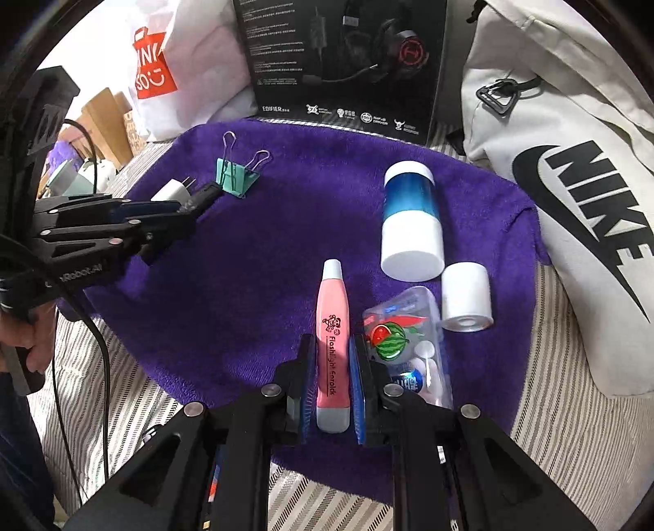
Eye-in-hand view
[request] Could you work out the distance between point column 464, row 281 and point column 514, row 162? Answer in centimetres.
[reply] 10.9 centimetres
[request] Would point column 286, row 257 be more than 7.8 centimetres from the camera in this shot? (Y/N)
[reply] Y
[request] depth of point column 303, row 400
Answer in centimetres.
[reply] 7.4 centimetres
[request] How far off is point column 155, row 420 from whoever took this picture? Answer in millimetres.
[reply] 119 millimetres
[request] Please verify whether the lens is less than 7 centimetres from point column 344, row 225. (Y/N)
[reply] N
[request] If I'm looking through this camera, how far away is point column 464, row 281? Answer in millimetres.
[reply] 118 millimetres
